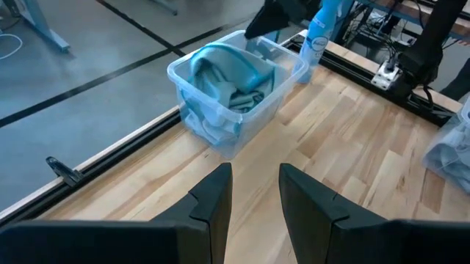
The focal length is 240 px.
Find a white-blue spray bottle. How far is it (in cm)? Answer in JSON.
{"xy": [324, 21], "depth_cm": 57.7}
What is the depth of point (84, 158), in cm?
144.2
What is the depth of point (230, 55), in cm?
45.0
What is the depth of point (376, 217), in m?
0.06
